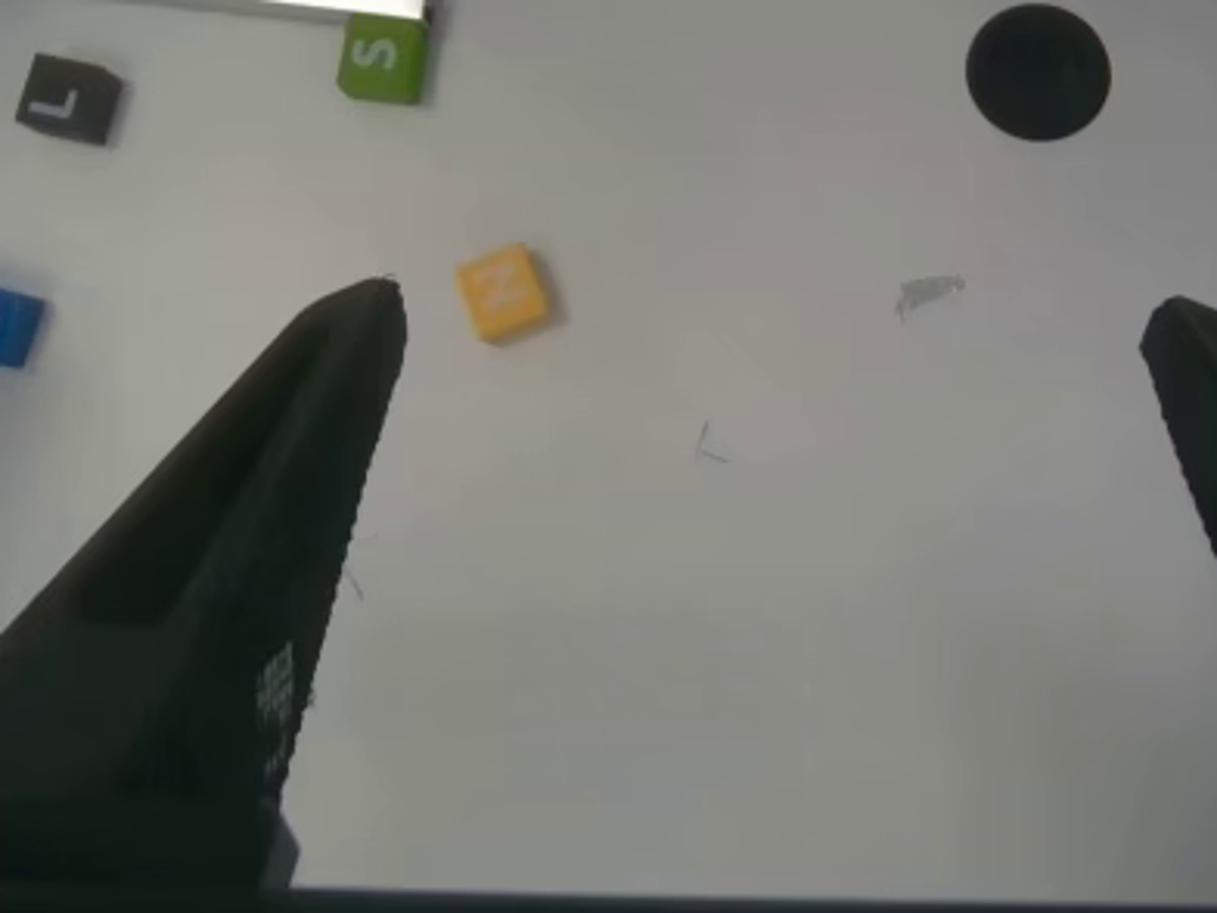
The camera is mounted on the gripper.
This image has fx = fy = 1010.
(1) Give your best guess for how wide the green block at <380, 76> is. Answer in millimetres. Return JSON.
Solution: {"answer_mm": 33}
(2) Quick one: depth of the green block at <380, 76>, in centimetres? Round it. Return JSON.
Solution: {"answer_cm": 40}
